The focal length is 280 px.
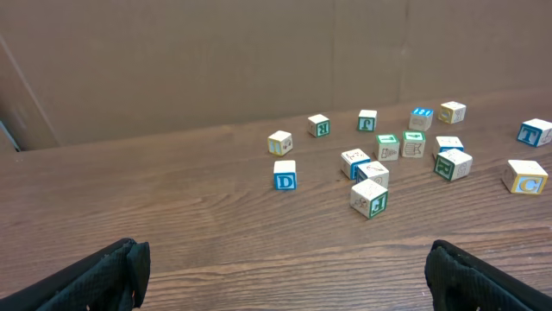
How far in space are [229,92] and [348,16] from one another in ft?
0.925

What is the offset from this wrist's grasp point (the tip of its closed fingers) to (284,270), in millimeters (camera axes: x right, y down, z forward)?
(8, 81, 185)

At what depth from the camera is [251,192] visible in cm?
39.8

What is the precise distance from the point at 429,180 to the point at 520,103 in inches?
13.72

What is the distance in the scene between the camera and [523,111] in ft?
1.684

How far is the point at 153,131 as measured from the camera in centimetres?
65.1

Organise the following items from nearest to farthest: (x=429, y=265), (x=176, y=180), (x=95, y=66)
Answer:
(x=429, y=265) → (x=176, y=180) → (x=95, y=66)

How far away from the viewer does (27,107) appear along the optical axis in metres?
0.615

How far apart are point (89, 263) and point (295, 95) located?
0.571 m

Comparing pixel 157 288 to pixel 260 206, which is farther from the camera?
pixel 260 206

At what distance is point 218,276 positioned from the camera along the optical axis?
0.282m

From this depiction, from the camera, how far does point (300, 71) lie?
0.587m

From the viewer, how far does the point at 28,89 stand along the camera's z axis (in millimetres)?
593

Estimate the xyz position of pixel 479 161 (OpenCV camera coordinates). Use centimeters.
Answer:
(28.9, 0.8, 39.6)

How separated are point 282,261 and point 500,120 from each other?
471 millimetres

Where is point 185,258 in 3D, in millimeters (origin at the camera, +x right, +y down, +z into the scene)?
(-101, 113, 308)

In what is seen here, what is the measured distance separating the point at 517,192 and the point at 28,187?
29.05 inches

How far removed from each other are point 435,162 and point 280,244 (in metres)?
0.243

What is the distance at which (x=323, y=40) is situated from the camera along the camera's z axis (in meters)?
0.556

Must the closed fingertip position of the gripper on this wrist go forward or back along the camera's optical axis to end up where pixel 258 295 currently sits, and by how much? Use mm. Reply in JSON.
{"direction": "forward", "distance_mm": 166}

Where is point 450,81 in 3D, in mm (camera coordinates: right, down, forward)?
(384, -165, 615)

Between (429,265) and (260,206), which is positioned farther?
(260,206)

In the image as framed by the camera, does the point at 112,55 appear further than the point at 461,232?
Yes

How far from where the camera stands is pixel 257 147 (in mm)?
510

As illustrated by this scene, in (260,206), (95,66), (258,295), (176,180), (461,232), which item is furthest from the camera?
(95,66)

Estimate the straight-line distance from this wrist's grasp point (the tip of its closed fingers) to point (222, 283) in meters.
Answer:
0.208

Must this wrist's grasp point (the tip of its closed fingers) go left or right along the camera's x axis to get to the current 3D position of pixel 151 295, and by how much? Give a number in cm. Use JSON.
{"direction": "left", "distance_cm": 12.2}
